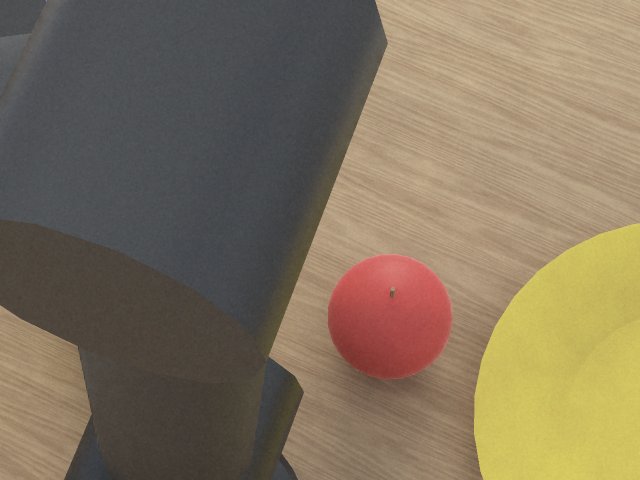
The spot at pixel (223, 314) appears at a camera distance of 39 cm.
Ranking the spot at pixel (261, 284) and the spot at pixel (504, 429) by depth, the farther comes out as the spot at pixel (504, 429).
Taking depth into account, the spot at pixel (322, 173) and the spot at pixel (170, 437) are 20 cm apart.
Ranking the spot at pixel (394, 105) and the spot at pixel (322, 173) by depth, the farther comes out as the spot at pixel (394, 105).
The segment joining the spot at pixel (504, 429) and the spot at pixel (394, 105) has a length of 23 cm.
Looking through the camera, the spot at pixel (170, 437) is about 59 cm away.
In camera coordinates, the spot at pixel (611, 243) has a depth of 96 cm.
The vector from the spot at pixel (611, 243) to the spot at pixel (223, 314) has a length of 61 cm.
